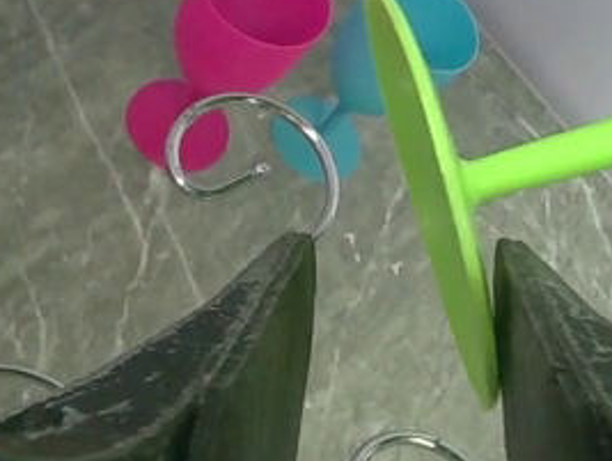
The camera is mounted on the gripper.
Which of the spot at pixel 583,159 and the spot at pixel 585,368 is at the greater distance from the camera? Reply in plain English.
Of the spot at pixel 583,159 and the spot at pixel 585,368, the one sitting further away is the spot at pixel 583,159.
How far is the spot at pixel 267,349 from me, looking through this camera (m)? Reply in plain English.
From the viewpoint of this photo, the spot at pixel 267,349 is 0.108 m away.
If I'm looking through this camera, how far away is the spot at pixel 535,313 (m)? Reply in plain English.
From where the picture was taken, the spot at pixel 535,313 is about 0.107 m away.
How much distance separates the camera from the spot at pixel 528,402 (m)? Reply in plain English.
By my estimate, the spot at pixel 528,402 is 0.107 m from the camera.
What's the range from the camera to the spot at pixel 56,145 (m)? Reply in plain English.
The distance from the camera to the spot at pixel 56,145 is 0.608 m.
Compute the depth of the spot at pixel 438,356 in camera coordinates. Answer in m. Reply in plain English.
Looking through the camera, the spot at pixel 438,356 is about 0.664 m away.
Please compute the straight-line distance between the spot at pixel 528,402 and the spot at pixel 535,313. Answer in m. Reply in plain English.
Taking depth into account, the spot at pixel 528,402 and the spot at pixel 535,313 are 0.011 m apart.
